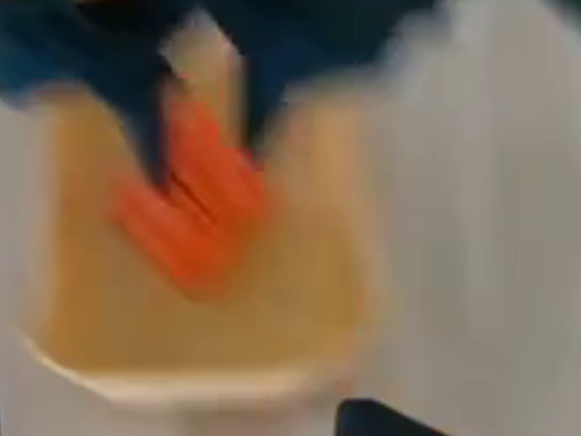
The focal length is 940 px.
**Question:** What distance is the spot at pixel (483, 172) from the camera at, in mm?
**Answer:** Roughly 503 millimeters.

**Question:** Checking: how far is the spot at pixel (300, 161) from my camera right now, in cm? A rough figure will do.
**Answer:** Roughly 49 centimeters.

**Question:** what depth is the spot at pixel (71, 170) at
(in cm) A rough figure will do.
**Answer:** Roughly 47 centimeters.

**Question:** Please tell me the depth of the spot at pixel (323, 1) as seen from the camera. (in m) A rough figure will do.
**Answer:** Roughly 0.28 meters.

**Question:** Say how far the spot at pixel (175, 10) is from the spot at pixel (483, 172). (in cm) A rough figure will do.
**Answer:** Roughly 24 centimeters.

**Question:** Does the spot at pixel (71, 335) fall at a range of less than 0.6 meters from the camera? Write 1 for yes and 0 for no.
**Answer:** 1

